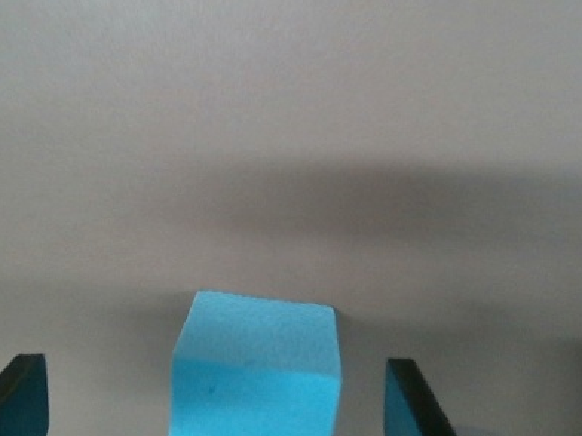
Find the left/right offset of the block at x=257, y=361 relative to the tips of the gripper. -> 11 millimeters right
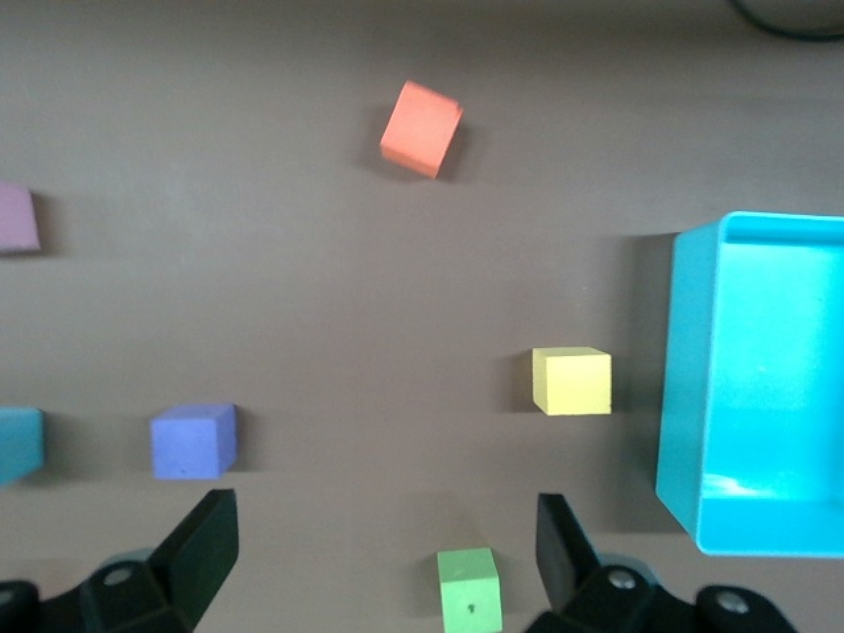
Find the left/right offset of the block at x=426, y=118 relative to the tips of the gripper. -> 15 millimeters right
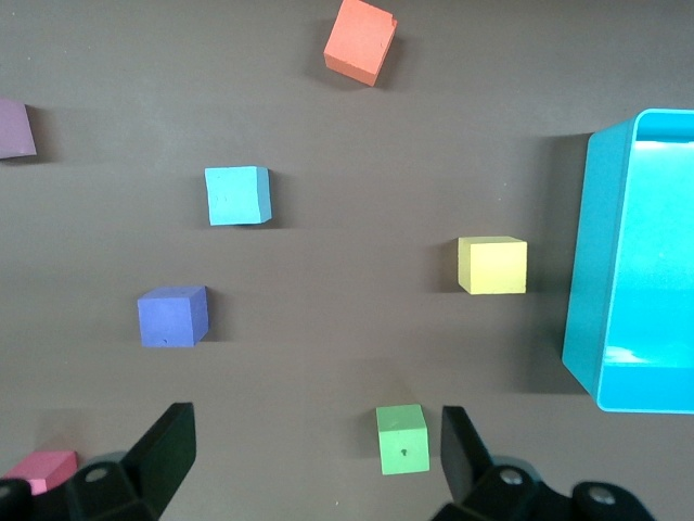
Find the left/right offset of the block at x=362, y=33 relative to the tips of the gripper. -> 27 millimeters right
